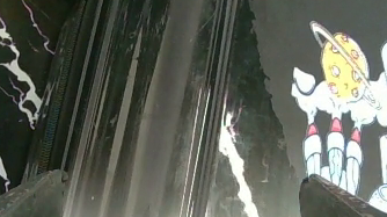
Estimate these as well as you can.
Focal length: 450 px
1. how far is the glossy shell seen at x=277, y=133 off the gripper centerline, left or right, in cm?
right by 4.5 centimetres
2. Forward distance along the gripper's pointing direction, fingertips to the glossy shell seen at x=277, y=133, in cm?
5.5 centimetres
